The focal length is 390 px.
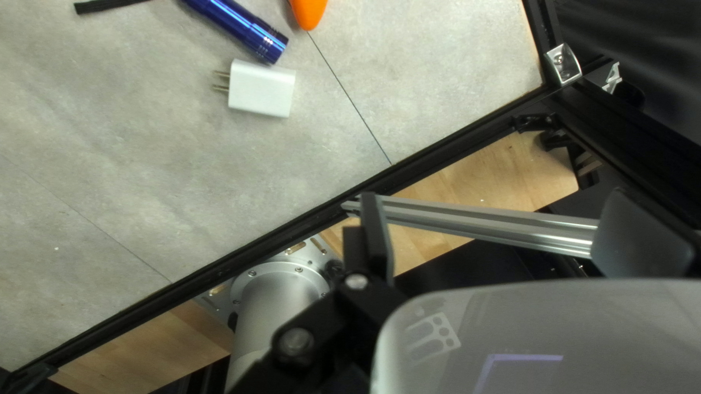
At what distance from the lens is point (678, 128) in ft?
1.16

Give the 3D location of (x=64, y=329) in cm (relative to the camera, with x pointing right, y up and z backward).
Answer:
(-36.7, -16.8, -50.8)

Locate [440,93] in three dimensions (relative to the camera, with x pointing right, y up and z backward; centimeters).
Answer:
(8.6, 9.9, -36.5)

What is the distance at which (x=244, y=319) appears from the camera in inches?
16.51

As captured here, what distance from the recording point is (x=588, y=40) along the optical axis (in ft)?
1.15

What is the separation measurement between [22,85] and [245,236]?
0.24m

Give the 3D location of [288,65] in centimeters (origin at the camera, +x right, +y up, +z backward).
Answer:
(-5.1, 11.6, -34.0)

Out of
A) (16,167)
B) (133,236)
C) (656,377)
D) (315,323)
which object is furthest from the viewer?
(133,236)

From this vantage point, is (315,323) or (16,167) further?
(16,167)

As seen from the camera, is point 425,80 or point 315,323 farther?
point 425,80

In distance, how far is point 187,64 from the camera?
1.096 ft

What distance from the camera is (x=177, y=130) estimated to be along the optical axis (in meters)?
0.37

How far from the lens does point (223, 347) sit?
0.55 m

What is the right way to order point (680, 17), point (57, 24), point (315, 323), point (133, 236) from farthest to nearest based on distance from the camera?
1. point (133, 236)
2. point (680, 17)
3. point (57, 24)
4. point (315, 323)

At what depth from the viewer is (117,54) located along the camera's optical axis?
32.6 centimetres

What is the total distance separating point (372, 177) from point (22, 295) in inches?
17.41

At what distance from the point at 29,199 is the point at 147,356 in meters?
0.27

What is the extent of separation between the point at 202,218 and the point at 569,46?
39.3cm

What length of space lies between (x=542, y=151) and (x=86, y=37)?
1.415 ft

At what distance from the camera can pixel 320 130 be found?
0.38 m

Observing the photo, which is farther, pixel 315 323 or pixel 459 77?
pixel 459 77

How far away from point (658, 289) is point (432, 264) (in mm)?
487

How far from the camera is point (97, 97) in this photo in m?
0.34
